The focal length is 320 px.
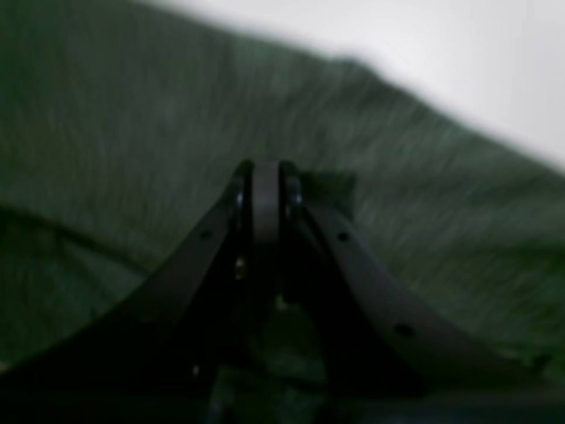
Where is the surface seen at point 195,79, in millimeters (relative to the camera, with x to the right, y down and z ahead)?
(-36, -55, 131)

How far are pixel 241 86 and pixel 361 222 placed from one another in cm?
7.2

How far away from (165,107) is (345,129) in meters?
0.073

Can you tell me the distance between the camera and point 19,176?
139 millimetres

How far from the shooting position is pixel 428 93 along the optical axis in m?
0.120

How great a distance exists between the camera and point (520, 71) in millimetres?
114

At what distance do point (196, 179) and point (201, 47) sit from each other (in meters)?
0.053

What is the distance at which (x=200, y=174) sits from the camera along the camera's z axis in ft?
0.429

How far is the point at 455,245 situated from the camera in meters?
0.118

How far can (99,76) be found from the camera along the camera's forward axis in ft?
0.424

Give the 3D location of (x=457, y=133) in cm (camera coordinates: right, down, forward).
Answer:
(6.3, -2.8, 11.9)

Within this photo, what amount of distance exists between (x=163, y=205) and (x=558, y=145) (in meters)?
0.150

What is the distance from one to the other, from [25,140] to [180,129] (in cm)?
7.2

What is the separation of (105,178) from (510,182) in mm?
157

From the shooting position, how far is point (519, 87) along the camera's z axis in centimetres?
11.5

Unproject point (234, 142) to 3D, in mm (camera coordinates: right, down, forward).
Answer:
(-20, -28, 131)

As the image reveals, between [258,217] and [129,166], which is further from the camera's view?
[129,166]

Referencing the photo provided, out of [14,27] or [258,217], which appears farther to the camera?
[14,27]

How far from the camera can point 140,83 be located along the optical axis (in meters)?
0.130

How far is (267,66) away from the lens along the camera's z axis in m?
0.126
